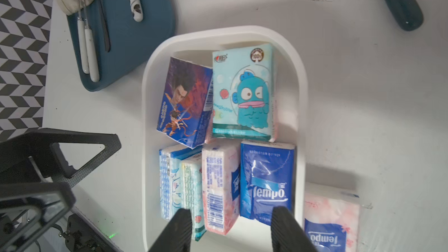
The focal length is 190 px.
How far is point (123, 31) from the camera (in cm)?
29.7
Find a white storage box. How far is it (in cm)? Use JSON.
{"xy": [244, 249], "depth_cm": 21.8}
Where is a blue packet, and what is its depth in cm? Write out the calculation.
Location: (267, 167)
Edges: (265, 223), (267, 142)
Apparent size = sqrt((267 - 265)^2 + (223 - 142)^2) = 81 px
True size: about 6.4 cm
Distance from the camera = focal length * true size / apparent size = 190 * 6.4 / 81 = 15.0 cm
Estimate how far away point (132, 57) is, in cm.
29.1
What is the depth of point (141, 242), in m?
0.303
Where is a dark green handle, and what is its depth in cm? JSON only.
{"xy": [402, 3], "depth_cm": 14.3}
